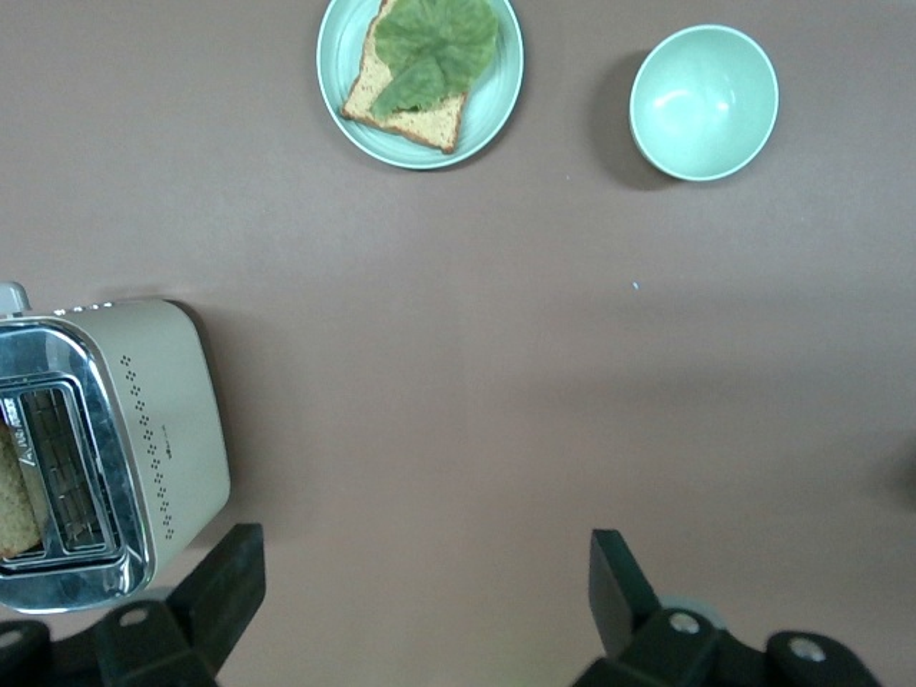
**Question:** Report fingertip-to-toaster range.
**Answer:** 38.4 cm.

